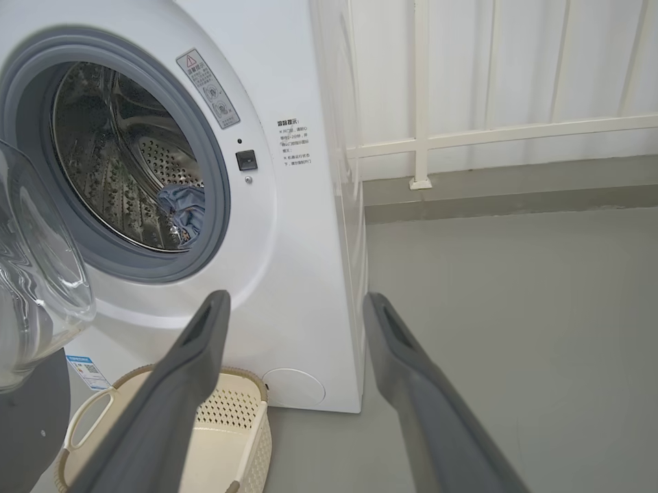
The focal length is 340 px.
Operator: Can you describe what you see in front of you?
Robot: A white front-loading washing machine stands open with a blue cloth in its drum, a laundry basket in front of it, and a grey floor and white railing to the right.
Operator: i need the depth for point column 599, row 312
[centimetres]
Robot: 69 centimetres
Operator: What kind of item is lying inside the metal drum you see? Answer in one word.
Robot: Cloth
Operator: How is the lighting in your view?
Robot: Bright and even
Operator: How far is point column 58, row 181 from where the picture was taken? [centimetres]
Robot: 44 centimetres
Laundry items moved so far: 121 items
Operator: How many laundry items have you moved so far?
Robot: 121 items
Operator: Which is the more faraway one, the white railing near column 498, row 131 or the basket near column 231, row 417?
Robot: the white railing
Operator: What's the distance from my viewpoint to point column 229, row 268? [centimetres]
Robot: 44 centimetres
